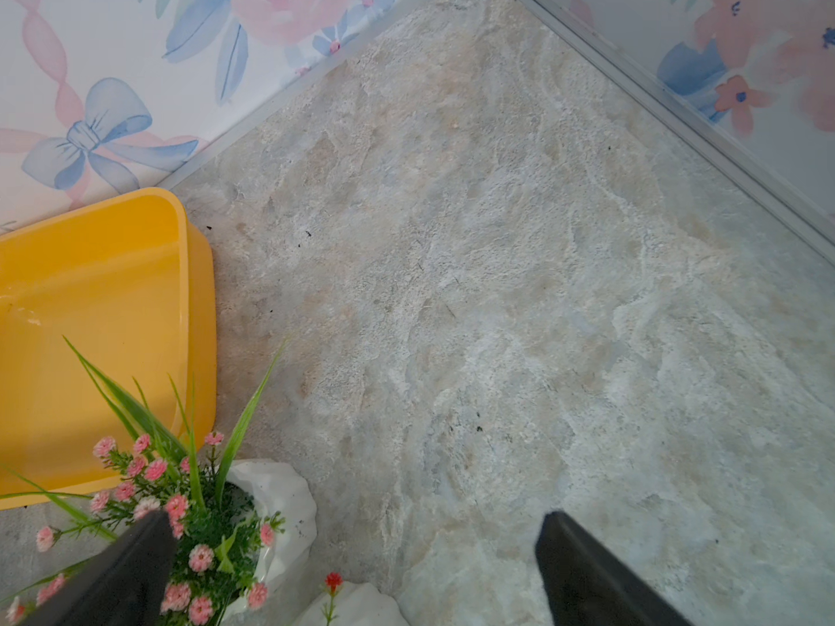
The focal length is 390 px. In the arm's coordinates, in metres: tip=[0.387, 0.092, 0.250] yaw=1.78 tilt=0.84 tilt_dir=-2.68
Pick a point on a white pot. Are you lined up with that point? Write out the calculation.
White pot: pixel (367, 607)
Spot straight below the gripper: (442, 484)
Gap right in the image ≈ -0.052 m
Gap up in the image ≈ -0.072 m
Image right, in the arm's axes = (cos(yaw), sin(yaw)) = (cos(1.78), sin(1.78)) = (-0.208, 0.978)
Image up, in the arm's axes = (-sin(yaw), cos(yaw)) = (-0.978, -0.208)
Move = gap right * image right + gap up * image up = -0.052 * (-0.208, 0.978) + (-0.072) * (-0.978, -0.208) = (0.081, -0.036) m
Target = tip + move = (0.387, 0.092) + (0.081, -0.036) = (0.468, 0.056) m
Distance to move = sqrt(0.081^2 + (-0.036)^2) = 0.089 m
Lined up (within 0.02 m)? 0.089 >= 0.02, so no
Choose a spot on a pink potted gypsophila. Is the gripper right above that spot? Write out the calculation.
Pink potted gypsophila: pixel (225, 497)
Spot straight below the gripper: (442, 484)
Gap right in the image ≈ -0.135 m
Gap up in the image ≈ -0.005 m
Image right, in the arm's axes = (cos(yaw), sin(yaw)) = (cos(1.78), sin(1.78)) = (-0.208, 0.978)
Image up, in the arm's axes = (-sin(yaw), cos(yaw)) = (-0.978, -0.208)
Move = gap right * image right + gap up * image up = -0.135 * (-0.208, 0.978) + (-0.005) * (-0.978, -0.208) = (0.033, -0.131) m
Target = tip + move = (0.387, 0.092) + (0.033, -0.131) = (0.420, -0.039) m
Distance to move = sqrt(0.033^2 + (-0.131)^2) = 0.135 m
Lined up (within 0.02 m)? 0.135 >= 0.02, so no
